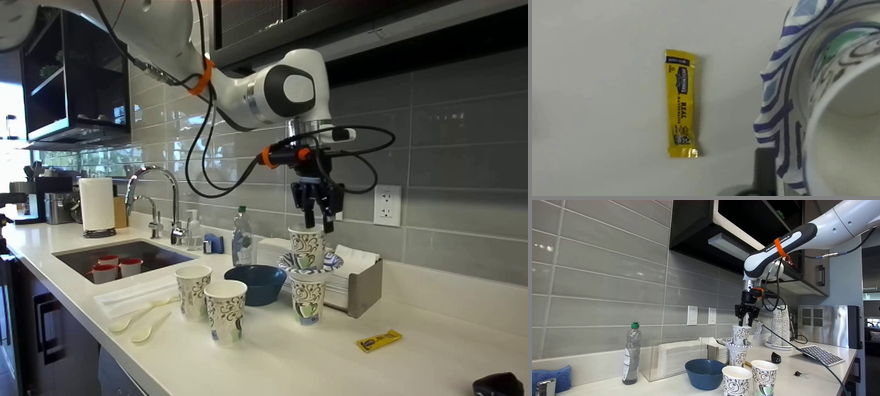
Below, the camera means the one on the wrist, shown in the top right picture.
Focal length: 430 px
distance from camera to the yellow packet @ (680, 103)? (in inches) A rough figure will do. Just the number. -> 16
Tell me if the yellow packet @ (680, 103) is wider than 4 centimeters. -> No.
